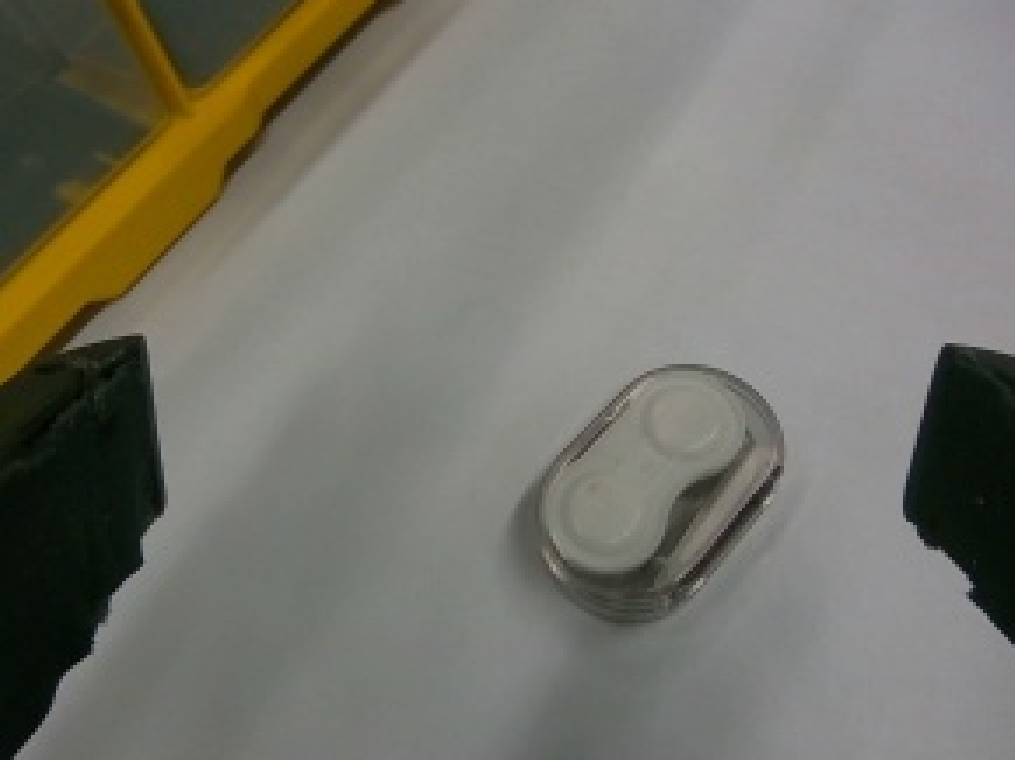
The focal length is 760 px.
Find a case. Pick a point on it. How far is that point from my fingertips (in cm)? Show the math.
Where the fingertips would meet: at (527, 390), depth ≈ 11.4 cm
Case: at (663, 488), depth ≈ 17.2 cm
Ahead = object depth - fingertip depth = 17.2 - 11.4 = 5.8 cm
Right of the fingertips ≈ 3.6 cm
Down from the fingertips ≈ 2.6 cm
Total distance = √(ahead² + right² + down²) = √(5.8² + 3.6² + 2.6²) = 7.3 cm
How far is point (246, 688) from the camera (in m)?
0.18
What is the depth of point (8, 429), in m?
0.07
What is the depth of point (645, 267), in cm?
22.6
